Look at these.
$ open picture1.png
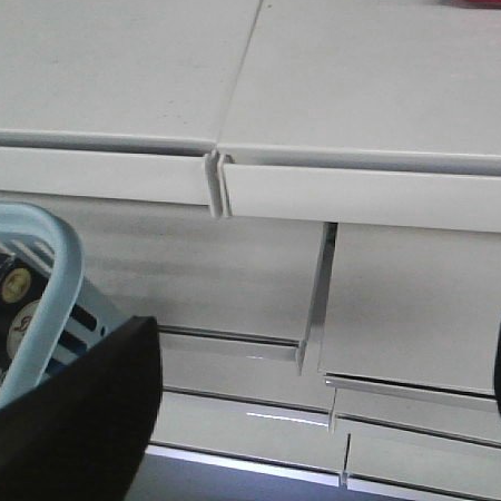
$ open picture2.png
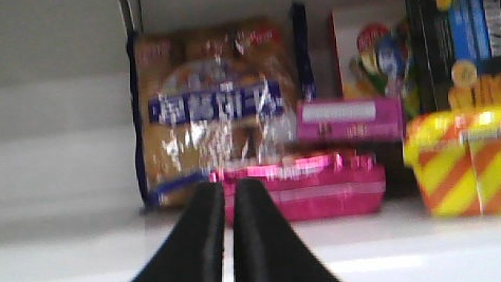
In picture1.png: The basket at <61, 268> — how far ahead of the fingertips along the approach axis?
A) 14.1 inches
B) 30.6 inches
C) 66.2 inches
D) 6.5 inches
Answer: D
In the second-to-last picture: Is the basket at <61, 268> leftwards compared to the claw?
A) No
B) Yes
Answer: B
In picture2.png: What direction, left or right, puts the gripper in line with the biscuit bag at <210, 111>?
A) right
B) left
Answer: B
